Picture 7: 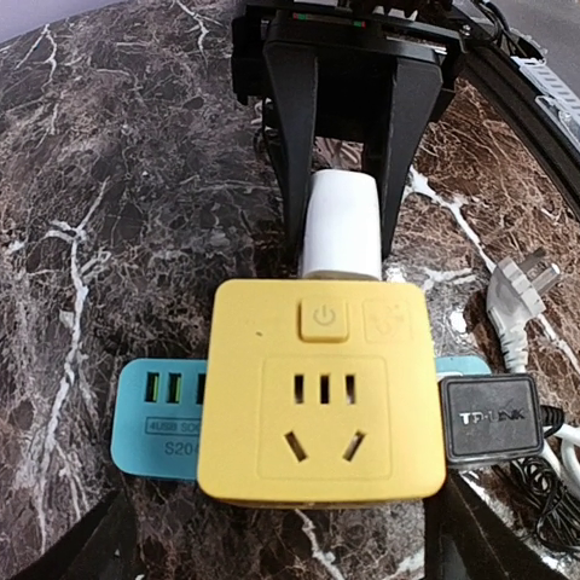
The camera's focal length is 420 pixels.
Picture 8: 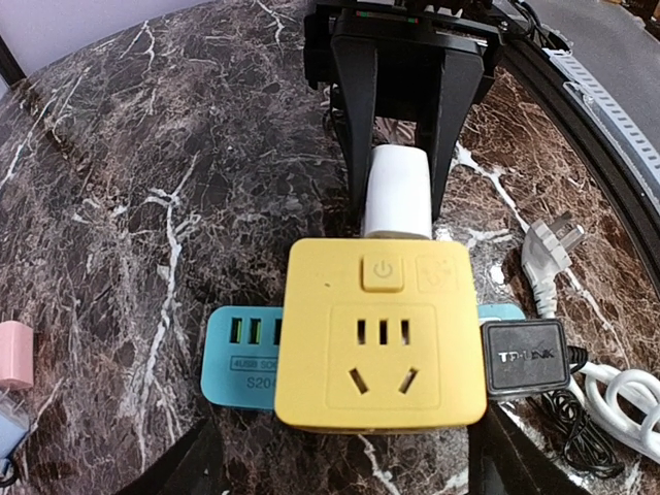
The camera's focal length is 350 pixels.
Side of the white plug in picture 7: right.
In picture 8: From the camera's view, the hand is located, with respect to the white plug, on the left.
